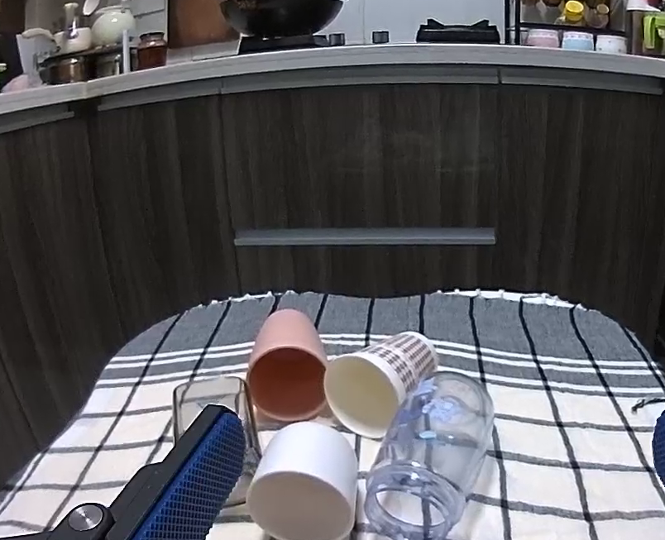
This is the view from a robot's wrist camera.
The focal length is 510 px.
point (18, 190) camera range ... 930 mm
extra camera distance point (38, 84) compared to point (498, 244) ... 298 mm
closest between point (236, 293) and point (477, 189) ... point (477, 189)
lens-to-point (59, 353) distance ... 1073 mm
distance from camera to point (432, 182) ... 1043 mm
